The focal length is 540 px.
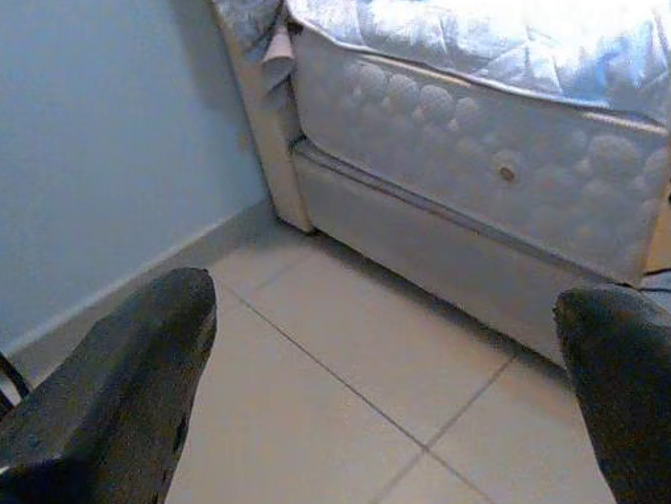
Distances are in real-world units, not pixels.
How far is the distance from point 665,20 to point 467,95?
10.01 inches

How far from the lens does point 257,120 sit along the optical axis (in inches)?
47.09

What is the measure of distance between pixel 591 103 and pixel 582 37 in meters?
0.073

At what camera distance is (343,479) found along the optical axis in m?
0.863

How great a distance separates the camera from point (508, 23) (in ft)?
2.215

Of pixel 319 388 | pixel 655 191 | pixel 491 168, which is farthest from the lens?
pixel 319 388

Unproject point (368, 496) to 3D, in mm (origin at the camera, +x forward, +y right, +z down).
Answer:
(834, 52, 382)

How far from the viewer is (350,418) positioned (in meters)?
0.938

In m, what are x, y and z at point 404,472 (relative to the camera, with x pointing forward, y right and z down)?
(0.848, 0.109, 0.352)

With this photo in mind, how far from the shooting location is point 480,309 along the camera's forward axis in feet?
3.181

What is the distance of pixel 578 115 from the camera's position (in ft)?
2.061

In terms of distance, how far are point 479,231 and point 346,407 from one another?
387mm

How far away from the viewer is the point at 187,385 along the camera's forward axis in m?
0.085

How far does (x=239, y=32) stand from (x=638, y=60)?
67.9cm

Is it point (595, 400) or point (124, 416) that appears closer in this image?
point (124, 416)

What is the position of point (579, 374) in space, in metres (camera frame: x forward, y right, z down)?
(0.090, 0.041, 0.021)

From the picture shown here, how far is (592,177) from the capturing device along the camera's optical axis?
0.644 m

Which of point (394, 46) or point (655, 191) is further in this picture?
point (394, 46)

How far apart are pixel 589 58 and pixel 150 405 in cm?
64.4

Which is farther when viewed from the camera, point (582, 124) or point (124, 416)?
point (582, 124)

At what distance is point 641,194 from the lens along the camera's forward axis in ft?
1.982

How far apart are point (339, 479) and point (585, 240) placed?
1.730 feet

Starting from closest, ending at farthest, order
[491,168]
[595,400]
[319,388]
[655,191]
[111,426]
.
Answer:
[111,426], [595,400], [655,191], [491,168], [319,388]
